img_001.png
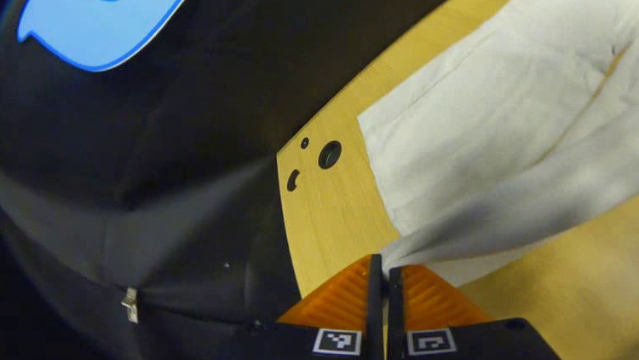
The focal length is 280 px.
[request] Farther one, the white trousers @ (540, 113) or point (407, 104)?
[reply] point (407, 104)
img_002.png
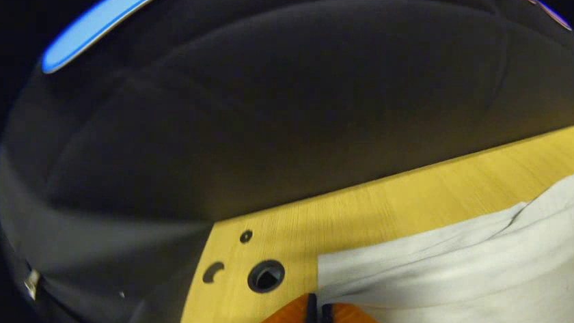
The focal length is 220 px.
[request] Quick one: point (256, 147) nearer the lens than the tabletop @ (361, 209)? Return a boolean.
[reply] true
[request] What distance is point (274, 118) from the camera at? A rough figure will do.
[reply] about 0.19 metres
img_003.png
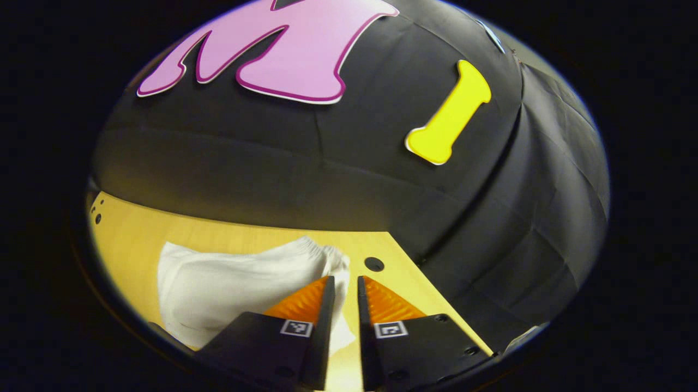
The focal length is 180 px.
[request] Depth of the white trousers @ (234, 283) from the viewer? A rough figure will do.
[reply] about 0.21 metres
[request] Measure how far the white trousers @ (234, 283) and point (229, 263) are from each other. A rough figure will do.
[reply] about 0.04 metres
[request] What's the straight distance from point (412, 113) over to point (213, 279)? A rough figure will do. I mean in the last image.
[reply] about 0.45 metres
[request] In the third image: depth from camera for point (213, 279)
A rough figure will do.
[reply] about 0.19 metres
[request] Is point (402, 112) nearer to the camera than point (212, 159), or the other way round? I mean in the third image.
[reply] point (212, 159)
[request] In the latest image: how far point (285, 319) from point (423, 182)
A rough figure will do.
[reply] about 0.39 metres
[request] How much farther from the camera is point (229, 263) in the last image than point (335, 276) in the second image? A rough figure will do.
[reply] 0.04 metres
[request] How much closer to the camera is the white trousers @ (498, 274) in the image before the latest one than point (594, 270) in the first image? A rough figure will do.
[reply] 0.03 metres
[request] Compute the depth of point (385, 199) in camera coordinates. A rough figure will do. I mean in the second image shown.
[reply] about 0.27 metres
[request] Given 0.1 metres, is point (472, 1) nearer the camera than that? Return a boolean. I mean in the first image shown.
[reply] false
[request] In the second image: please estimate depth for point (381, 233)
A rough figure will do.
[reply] about 0.22 metres
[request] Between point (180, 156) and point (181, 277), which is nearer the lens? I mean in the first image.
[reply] point (180, 156)
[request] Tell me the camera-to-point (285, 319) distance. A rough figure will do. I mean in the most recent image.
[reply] about 0.07 metres
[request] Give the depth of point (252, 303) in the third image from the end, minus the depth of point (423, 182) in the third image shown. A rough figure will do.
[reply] 0.24 metres
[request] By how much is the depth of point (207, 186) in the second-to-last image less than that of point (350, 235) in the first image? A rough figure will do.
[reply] 0.10 metres
